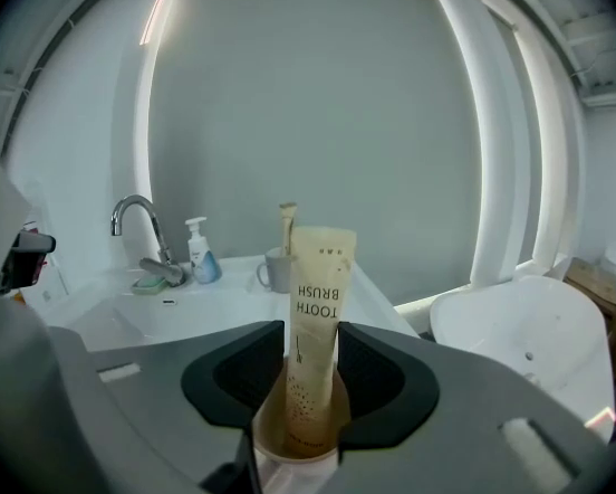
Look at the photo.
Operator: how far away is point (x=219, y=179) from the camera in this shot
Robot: 20.9in
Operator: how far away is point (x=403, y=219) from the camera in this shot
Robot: 24.5in
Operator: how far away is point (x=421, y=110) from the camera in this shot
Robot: 19.1in
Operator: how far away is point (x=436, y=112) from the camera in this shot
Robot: 19.1in
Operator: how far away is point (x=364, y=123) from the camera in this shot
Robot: 19.8in
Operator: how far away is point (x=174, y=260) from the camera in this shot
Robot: 15.6in
